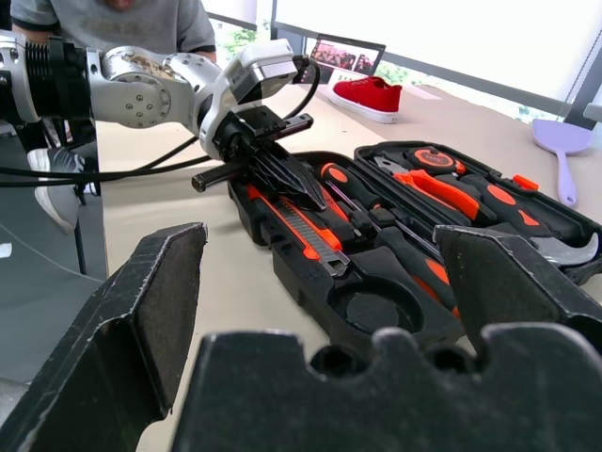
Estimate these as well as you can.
| estimated depth of the spot at (458, 54) | 89.4 centimetres |
| the spot at (356, 211) range from camera | 31.9 centimetres |
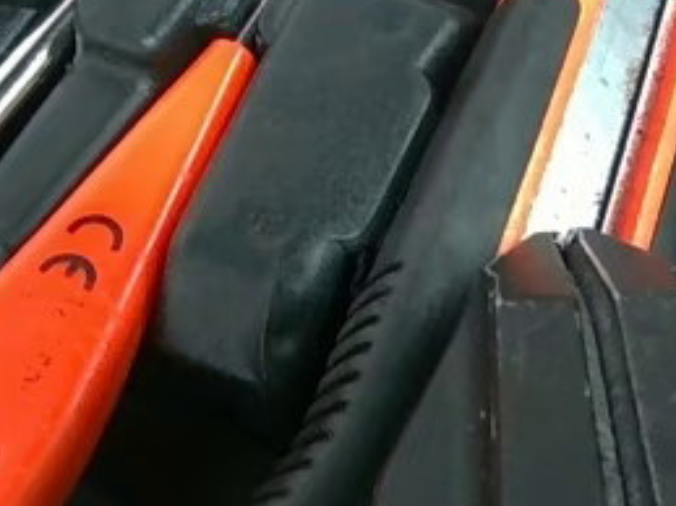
| estimated depth of the spot at (291, 335) | 10.2 centimetres |
| the spot at (53, 353) range from camera | 10.0 centimetres |
